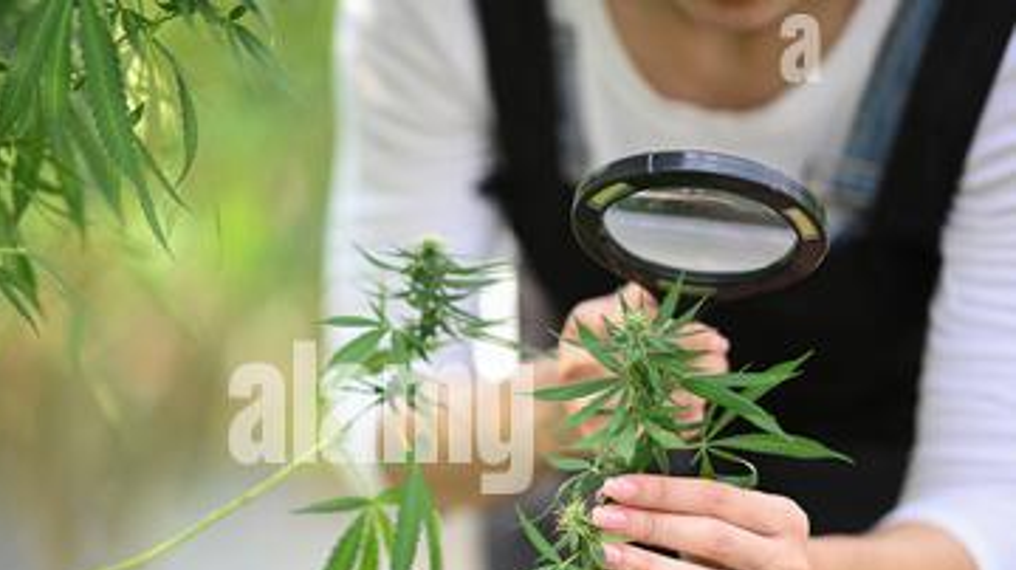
Along its longest axis, the black frame of magnifying glass at column 701, row 179 measures 0.4 feet.
The black frame of magnifying glass at column 701, row 179 is at a depth of 4.5 feet.
